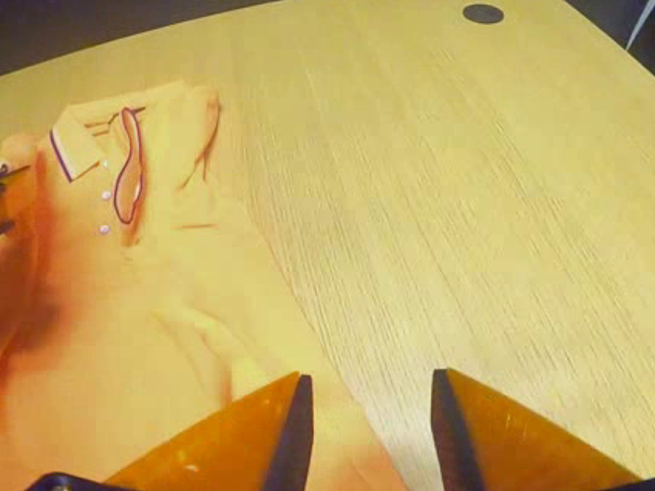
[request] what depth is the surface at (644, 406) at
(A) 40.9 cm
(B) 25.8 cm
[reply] B
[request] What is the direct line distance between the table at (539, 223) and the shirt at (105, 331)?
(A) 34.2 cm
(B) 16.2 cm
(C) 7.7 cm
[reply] A
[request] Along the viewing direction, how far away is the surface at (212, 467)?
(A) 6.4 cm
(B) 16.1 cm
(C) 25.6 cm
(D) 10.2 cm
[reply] D
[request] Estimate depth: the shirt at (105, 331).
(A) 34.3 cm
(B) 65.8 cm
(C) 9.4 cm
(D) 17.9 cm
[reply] A
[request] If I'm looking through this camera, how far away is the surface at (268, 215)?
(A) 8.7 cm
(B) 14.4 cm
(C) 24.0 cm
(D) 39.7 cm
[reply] D
